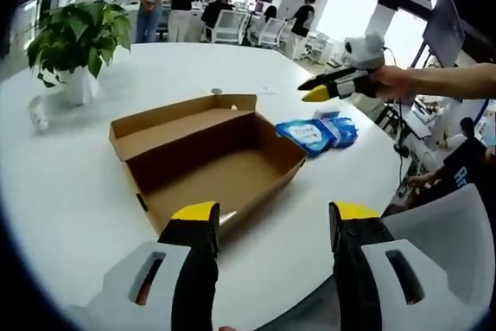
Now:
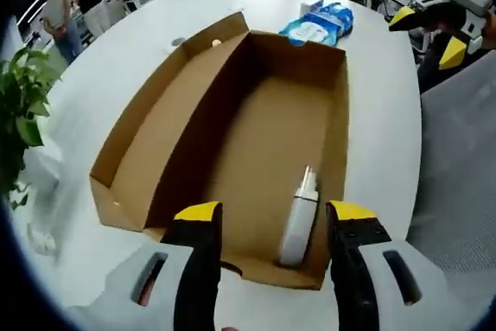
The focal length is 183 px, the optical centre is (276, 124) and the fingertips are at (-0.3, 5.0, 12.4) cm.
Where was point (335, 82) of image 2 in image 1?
[286, 173]
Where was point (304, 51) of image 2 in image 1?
[280, 141]
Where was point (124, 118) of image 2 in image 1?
[150, 113]
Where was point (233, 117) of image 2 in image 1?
[212, 159]
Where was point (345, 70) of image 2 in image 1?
[297, 168]
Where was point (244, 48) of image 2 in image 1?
[242, 120]
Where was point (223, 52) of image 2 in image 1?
[229, 115]
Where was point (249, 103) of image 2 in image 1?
[226, 157]
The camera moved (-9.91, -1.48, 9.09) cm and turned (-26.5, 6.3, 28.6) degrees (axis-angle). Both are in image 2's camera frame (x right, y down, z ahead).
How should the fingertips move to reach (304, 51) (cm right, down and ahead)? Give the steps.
In image 1: (280, 141)
Lens distortion: small
Without the rotation = (280, 141) rotated by (26.5, -6.3, -28.6) degrees = (246, 58)
Shift in x = 246 − 304 = -58 px
Pixels from centre = 246 − 276 = -30 px
Depth = (focal length × move right − pixels from centre × move ahead) / shift = (183 × (-9.91) − (-30) × 9.09) / (-58) = (-1813.53 − (-272.7)) / (-58) = -1540.83 / (-58) = 26.6 cm
Right of the camera ≈ 4.4 cm
Down from the camera ≈ -11.3 cm
From the fingertips = (right, down, depth) − fingertips = (4.4, -11.3, 26.6) − (-0.3, 5.0, 12.4) = (4.7, -16.3, 14.2) cm
Is that point where the fingertips would close? no
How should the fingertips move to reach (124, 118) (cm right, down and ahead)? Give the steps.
In image 1: (150, 113)
Lens distortion: too large to triangulate
Depth by eye ≈ 21.1 cm
Right of the camera ≈ -23.4 cm
Down from the camera ≈ -0.8 cm
From the fingertips = (right, down, depth) − fingertips = (-23.4, -0.8, 21.1) − (-0.3, 5.0, 12.4) = (-23.1, -5.8, 8.7) cm
Is that point where the fingertips would close? no
